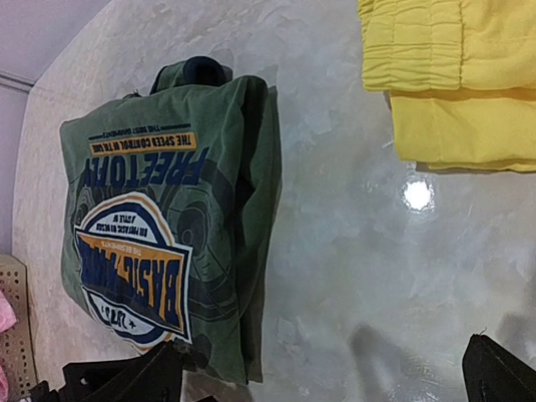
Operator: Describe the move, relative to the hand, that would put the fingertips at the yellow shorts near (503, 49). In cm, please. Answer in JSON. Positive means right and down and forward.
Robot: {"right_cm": 7.8, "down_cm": -8.9, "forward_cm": 7.4}
